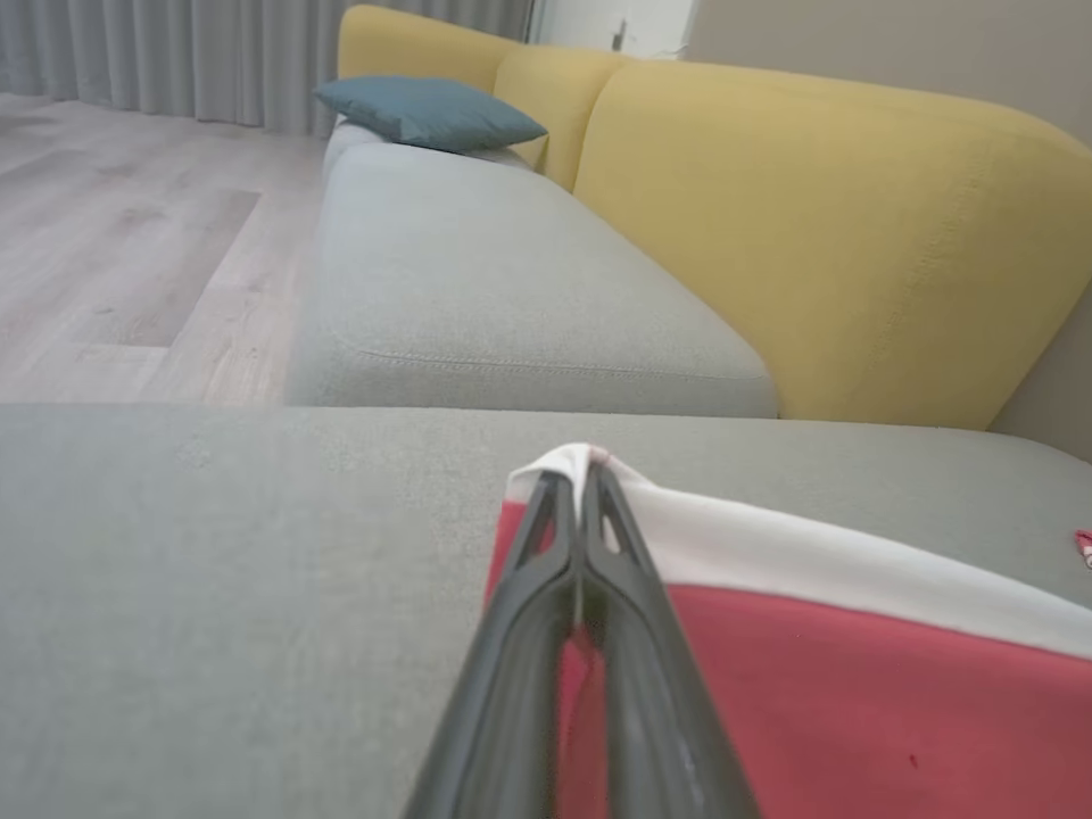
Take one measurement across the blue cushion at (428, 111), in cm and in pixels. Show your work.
True size ≈ 64.6 cm
Edge pixels: (315, 92), (546, 132)
Size in pixels = √((546 − 315)² + (132 − 92)²) = 234 px
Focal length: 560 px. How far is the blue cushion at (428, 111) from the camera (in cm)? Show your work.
Distance = focal length × true size / size in pixels = 560 × 64.6 / 234 = 154.6 cm
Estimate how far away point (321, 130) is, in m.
3.074
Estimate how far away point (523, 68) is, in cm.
197.7
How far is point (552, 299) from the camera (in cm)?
64.2
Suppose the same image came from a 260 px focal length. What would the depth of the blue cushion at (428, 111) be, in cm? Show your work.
Distance = focal length × true size / size in pixels = 260 × 64.6 / 234 = 71.8 cm
